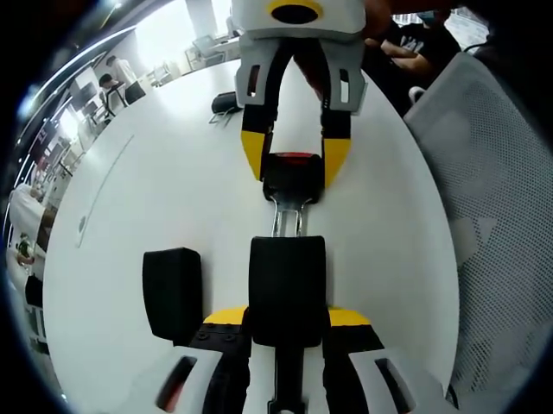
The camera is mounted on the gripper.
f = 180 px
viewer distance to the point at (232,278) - 145 mm
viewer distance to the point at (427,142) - 183 mm
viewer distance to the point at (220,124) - 245 mm
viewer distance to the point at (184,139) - 242 mm
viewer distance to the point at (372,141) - 200 mm
